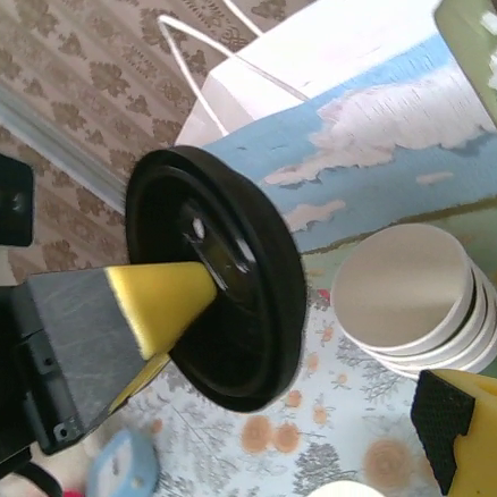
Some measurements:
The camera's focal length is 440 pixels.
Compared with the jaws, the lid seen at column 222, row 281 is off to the right.
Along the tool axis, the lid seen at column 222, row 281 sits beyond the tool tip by 0.07 m.
